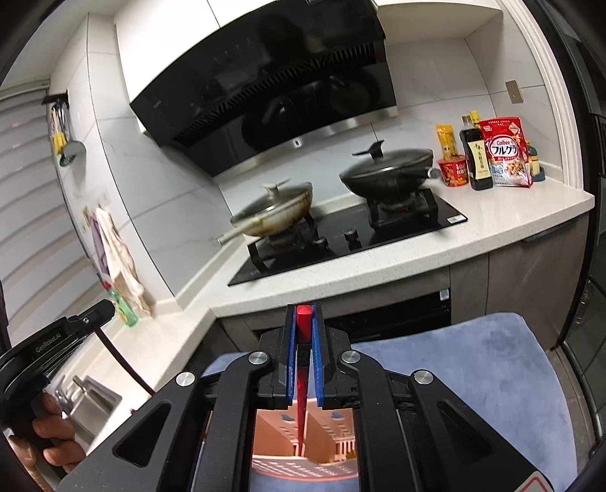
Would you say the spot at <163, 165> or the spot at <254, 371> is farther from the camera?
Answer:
The spot at <163, 165> sits farther back.
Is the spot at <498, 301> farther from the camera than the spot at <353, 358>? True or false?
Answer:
true
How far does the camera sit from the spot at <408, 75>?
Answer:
72.1 cm from the camera.
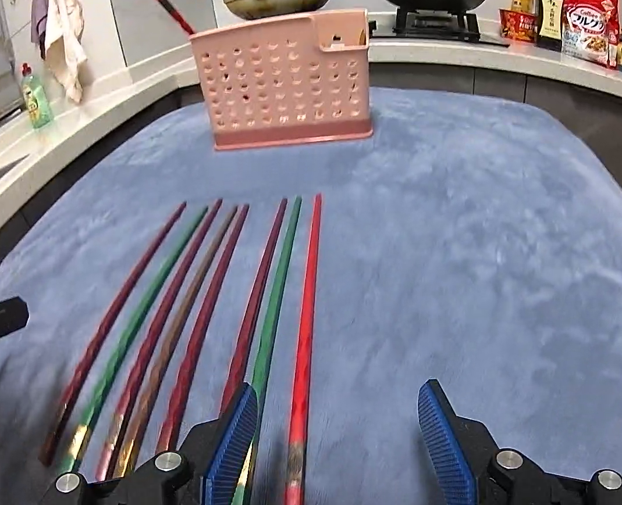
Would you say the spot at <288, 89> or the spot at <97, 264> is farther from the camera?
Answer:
The spot at <288, 89> sits farther back.
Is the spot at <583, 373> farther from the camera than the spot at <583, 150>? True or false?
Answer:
false
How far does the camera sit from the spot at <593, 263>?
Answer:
20.2 cm from the camera.
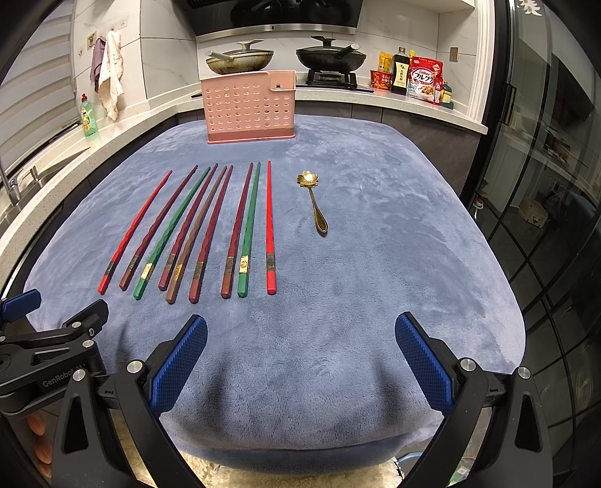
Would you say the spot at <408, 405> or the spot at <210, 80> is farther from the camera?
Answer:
The spot at <210, 80> sits farther back.
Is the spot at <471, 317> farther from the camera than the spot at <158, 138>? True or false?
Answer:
false
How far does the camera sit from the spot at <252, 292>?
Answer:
18.5 cm from the camera.
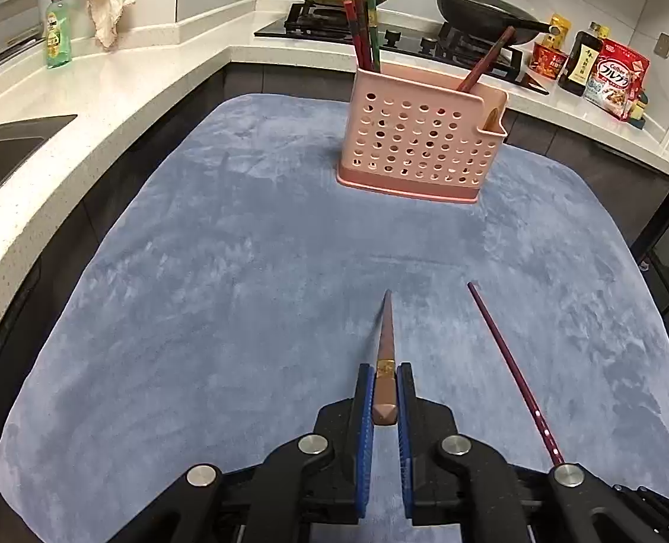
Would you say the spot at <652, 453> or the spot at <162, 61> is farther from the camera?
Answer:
The spot at <162, 61> sits farther back.
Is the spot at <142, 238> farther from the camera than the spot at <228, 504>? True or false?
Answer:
true
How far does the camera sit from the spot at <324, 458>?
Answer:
7.9 cm from the camera.
